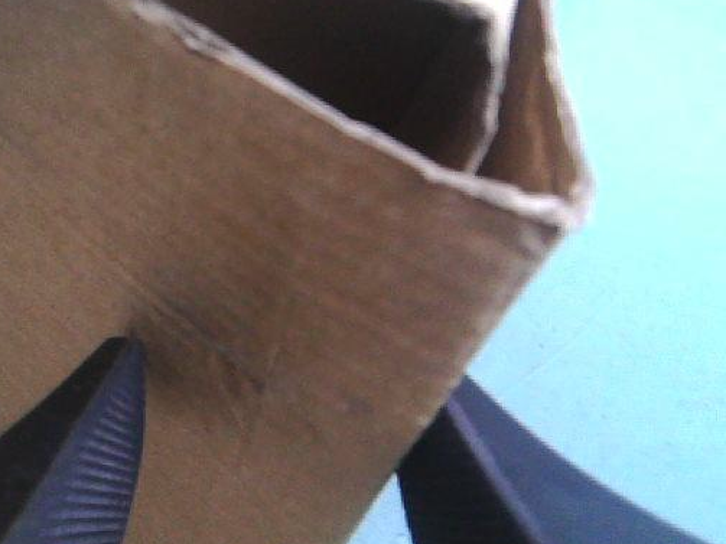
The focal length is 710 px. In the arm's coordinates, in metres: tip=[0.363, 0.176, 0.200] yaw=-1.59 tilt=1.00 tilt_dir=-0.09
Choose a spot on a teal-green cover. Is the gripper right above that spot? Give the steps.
Teal-green cover: at (654, 179)
Where the gripper would land: (270, 390)
Offset right in the image ≈ 0.191 m
Offset up in the image ≈ 0.158 m
Image right, in the arm's axes = (cos(yaw), sin(yaw)) = (cos(-1.59), sin(-1.59)) = (-0.019, -1.000)
Image up, in the arm's axes = (-sin(yaw), cos(yaw)) = (1.000, -0.019)
Move = offset right * image right + offset up * image up = 0.191 * (-0.019, -1.000) + 0.158 * (1.000, -0.019) = (0.154, -0.194) m
New position = tip + move = (0.363, 0.176) + (0.154, -0.194) = (0.517, -0.018) m
Distance to move = sqrt(0.154^2 + (-0.194)^2) = 0.248 m
Lined up (within 0.02 m)? 0.248 >= 0.02, so no
